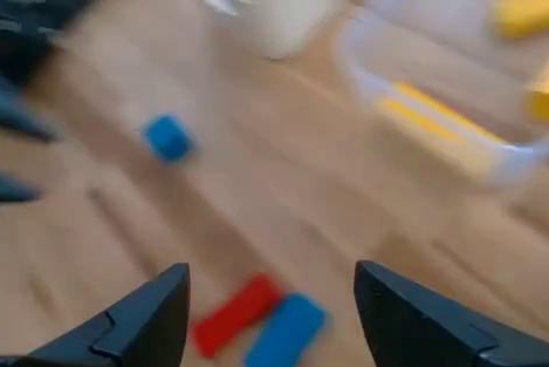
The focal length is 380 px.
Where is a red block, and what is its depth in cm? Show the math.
Location: (254, 300)
Endpoints: (197, 347), (274, 284)
Size in the image = sqrt((274 - 197)^2 + (347 - 284)^2) = 99 px
Physical size: about 7.5 cm
Depth = focal length * physical size / size in the image = 380 * 7.5 / 99 = 28.8 cm
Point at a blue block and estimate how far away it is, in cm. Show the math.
Location: (296, 321)
Endpoints: (265, 326), (301, 352)
Size in the image = sqrt((301 - 265)^2 + (352 - 326)^2) = 44 px
Physical size: about 2.9 cm
Depth = focal length * physical size / size in the image = 380 * 2.9 / 44 = 25.0 cm
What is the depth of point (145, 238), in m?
0.351
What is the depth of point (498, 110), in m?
0.275
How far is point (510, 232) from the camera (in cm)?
24.9
